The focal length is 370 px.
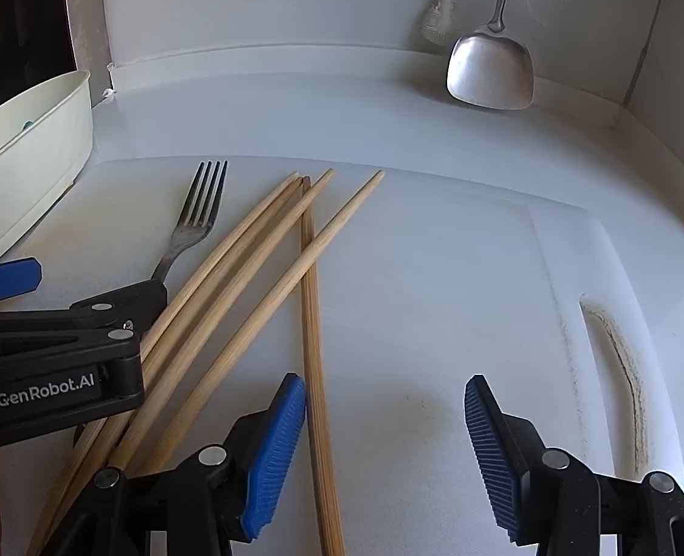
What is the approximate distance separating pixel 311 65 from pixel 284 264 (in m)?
0.358

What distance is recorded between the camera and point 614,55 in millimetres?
331

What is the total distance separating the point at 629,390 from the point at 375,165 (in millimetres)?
211

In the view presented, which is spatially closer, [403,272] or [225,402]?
[225,402]

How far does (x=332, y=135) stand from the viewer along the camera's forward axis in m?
0.288

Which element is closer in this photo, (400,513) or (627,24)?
(400,513)

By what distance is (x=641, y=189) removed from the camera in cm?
27.9

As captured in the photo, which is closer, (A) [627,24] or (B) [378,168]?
(B) [378,168]

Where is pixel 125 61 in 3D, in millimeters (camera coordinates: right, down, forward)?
(-336, -327, 424)

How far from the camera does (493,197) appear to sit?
22.0cm

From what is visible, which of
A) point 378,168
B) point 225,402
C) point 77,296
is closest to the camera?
point 225,402

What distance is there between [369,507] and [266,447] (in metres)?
0.046

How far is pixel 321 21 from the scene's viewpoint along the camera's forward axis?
0.385 metres

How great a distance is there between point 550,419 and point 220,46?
20.90 inches

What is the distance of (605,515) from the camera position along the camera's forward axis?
5.1cm

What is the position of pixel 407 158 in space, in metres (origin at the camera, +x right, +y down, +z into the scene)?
(0.047, -0.089, 0.265)

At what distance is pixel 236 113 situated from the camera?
32.5 cm

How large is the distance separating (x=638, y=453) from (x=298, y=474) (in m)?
0.138

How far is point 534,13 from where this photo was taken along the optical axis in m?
0.327

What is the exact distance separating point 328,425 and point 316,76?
1.381ft

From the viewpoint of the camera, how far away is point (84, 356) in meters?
0.074

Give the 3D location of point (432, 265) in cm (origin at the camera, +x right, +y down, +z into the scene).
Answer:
(4.3, -0.6, 17.6)

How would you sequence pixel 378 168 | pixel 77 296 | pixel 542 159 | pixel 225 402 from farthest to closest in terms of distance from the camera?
pixel 542 159, pixel 378 168, pixel 77 296, pixel 225 402
